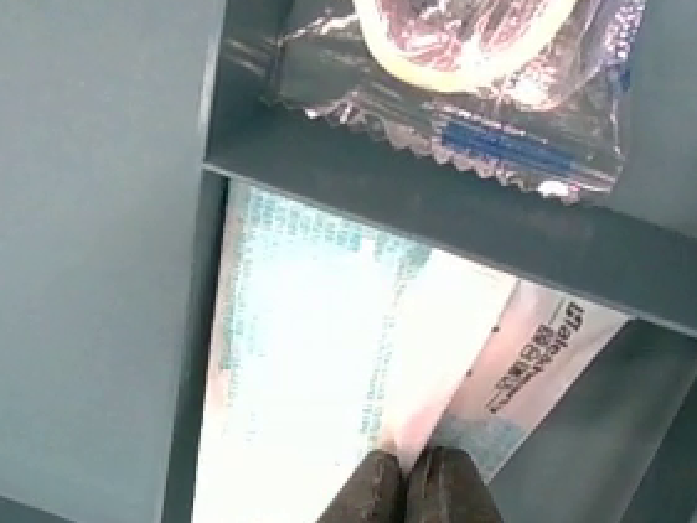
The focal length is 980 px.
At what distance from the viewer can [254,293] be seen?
143 millimetres

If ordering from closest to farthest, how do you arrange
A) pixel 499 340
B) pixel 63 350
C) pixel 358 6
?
pixel 358 6 < pixel 499 340 < pixel 63 350

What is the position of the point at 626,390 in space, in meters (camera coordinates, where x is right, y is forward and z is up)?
(0.044, 0.151, -0.020)

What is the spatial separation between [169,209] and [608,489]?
8.5cm

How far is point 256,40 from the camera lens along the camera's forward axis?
12.6 cm

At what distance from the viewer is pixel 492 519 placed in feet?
0.35

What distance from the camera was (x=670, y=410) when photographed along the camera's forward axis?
150mm

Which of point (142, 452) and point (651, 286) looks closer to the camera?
point (651, 286)

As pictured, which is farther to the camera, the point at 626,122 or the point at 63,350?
the point at 63,350

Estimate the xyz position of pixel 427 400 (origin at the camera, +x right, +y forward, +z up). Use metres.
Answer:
(0.012, 0.145, -0.021)

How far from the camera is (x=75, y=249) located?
0.17 m

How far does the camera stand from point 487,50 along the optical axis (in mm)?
118

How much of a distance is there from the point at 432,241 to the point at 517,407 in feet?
0.12

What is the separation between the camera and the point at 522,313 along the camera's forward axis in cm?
13.7

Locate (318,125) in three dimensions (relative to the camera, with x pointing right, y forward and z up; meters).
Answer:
(-0.004, 0.133, 0.018)

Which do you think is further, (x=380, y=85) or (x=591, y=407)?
(x=591, y=407)

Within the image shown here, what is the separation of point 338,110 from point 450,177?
0.02 metres

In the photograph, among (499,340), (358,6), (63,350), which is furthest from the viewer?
(63,350)

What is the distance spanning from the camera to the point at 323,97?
133 mm

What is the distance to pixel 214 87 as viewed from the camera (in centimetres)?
12.2

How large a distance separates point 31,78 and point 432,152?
0.06 m

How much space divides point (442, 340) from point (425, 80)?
0.04 m

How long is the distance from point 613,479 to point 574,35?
3.02 inches
